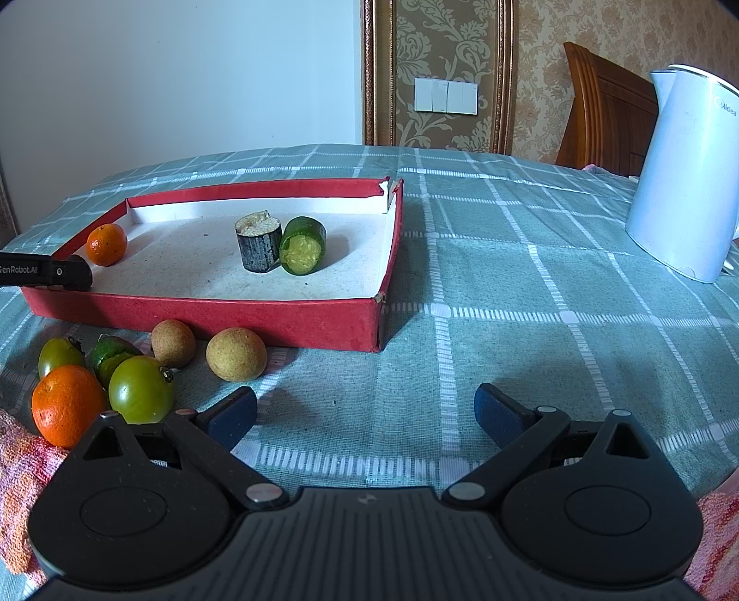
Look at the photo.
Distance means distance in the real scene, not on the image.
| the spot at pixel (x=284, y=546)–the spot at pixel (x=221, y=371) distance | 124mm. |
| closest to lens, the spot at pixel (x=590, y=334) or the spot at pixel (x=221, y=371) | The spot at pixel (x=221, y=371). |
| proximity winner the spot at pixel (x=234, y=279) vs the spot at pixel (x=232, y=379) | The spot at pixel (x=232, y=379). |
| the spot at pixel (x=343, y=343) depth | 178mm. |
| closer one (the spot at pixel (x=284, y=546), the spot at pixel (x=363, y=369)) | The spot at pixel (x=284, y=546). |
| Euclidean distance the spot at pixel (x=234, y=279) to the spot at pixel (x=343, y=343) | 113mm. |
| est. distance the spot at pixel (x=232, y=379) to the spot at pixel (x=363, y=369) | 66mm. |
